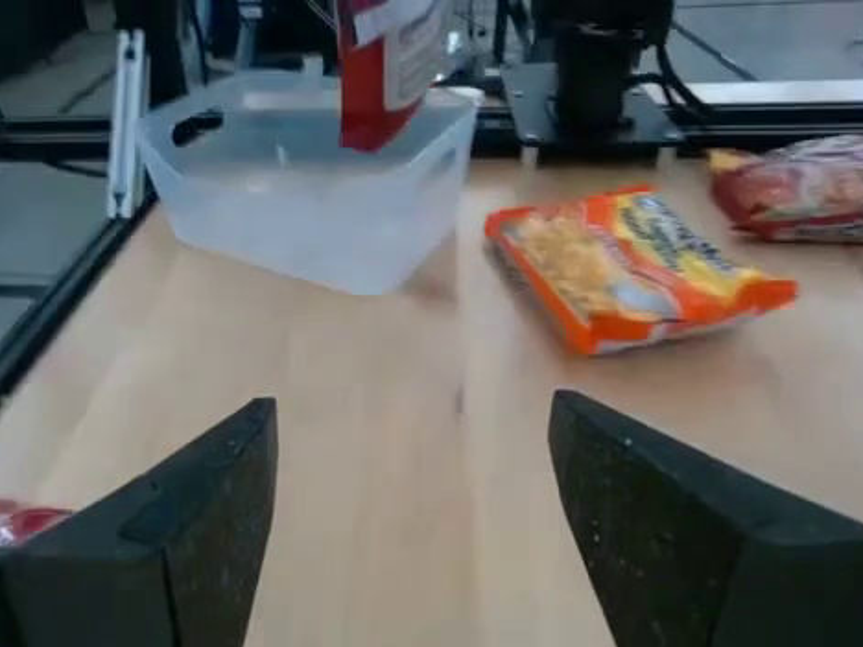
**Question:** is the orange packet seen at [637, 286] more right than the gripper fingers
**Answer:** Yes

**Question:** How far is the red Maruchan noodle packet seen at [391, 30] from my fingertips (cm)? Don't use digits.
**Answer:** Twenty-nine centimetres

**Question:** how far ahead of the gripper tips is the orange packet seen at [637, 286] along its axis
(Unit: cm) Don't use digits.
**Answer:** Twenty centimetres

